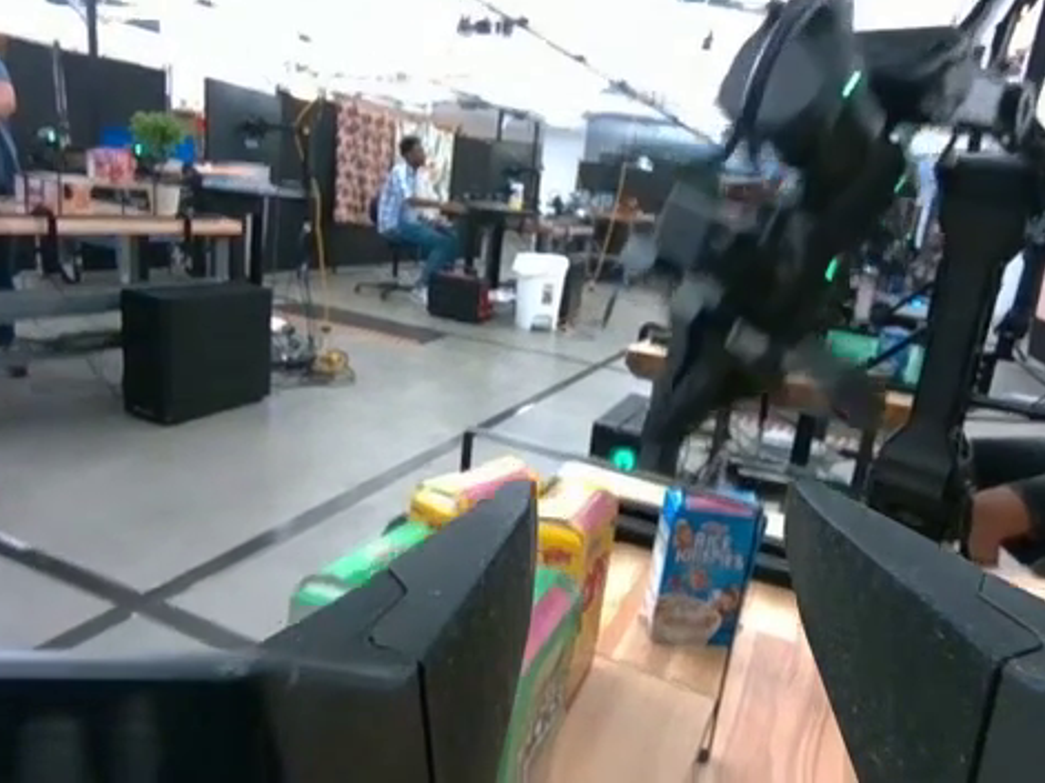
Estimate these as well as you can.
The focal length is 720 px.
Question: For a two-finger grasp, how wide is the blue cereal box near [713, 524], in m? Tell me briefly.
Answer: About 0.077m.

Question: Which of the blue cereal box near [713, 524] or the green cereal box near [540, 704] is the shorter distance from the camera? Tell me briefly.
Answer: The green cereal box.

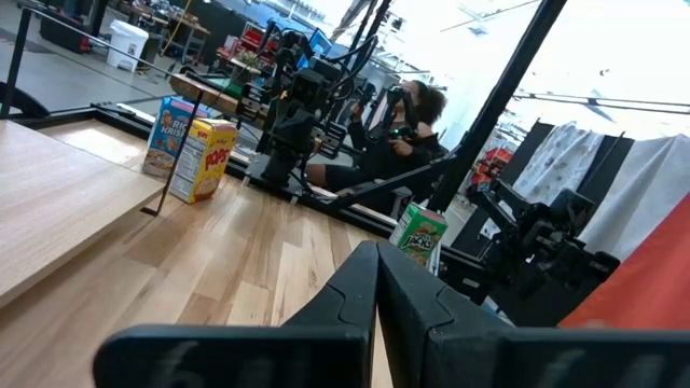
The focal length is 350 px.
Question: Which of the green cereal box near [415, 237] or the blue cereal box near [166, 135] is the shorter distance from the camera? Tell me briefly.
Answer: The blue cereal box.

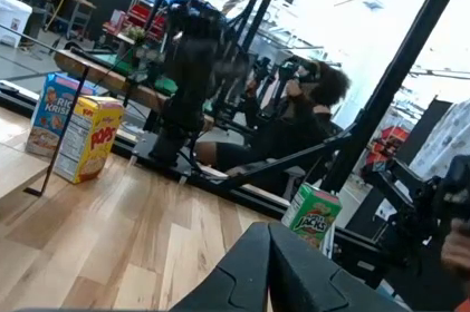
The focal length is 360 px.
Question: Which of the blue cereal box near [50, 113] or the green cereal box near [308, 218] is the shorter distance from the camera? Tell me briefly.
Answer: The blue cereal box.

